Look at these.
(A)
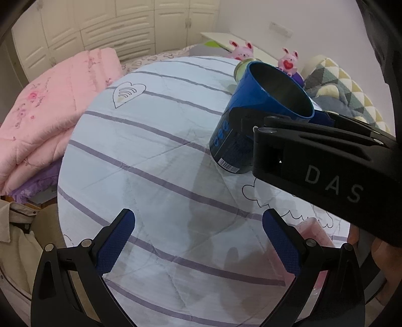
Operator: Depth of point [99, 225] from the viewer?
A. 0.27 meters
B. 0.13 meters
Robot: B.
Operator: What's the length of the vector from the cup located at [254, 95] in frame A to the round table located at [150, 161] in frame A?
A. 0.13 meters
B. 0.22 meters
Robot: A.
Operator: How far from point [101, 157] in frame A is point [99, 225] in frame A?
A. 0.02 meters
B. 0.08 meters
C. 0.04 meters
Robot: B.
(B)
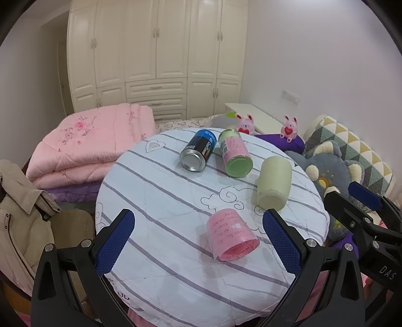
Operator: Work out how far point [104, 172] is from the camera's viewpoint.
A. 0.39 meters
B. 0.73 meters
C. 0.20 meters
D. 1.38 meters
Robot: B.
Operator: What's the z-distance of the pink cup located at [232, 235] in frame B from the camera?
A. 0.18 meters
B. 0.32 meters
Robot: A.
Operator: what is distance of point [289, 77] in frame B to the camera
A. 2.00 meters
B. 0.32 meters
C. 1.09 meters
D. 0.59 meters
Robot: C.
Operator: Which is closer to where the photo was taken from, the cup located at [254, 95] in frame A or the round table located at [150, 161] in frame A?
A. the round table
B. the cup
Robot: B.
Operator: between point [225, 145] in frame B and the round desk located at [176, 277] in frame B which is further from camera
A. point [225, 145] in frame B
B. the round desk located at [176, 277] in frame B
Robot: A.
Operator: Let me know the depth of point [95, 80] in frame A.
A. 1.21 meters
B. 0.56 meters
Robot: B.
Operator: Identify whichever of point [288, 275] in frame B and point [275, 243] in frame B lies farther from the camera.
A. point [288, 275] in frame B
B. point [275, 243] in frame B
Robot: A.
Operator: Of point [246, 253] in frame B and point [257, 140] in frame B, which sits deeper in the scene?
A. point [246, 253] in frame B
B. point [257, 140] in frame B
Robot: B.
